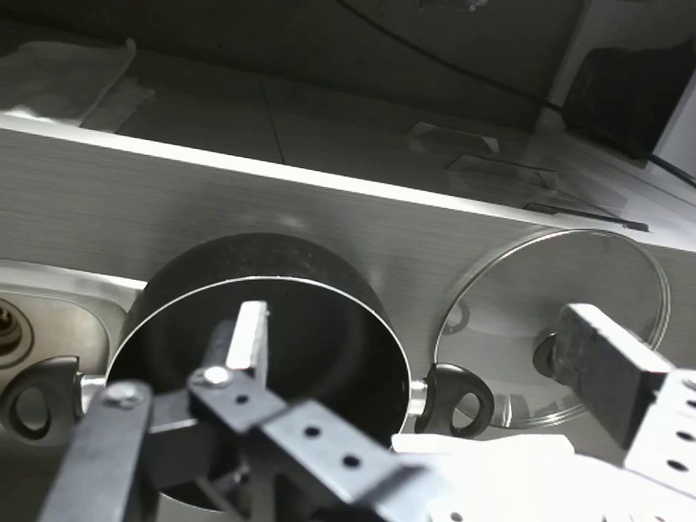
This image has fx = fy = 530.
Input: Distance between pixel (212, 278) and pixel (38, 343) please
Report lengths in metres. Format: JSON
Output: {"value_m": 0.455}
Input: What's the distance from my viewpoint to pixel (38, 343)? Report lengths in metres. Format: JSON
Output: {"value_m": 0.681}
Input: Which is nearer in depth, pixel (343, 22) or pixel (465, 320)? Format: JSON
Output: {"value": "pixel (465, 320)"}
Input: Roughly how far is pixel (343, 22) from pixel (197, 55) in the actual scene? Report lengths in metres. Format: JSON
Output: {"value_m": 0.267}
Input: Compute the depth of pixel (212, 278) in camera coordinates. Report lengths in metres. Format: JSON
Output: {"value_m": 0.368}
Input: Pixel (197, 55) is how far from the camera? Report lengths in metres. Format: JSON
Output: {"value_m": 0.936}
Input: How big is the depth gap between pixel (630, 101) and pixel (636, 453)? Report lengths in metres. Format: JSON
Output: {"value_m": 0.956}
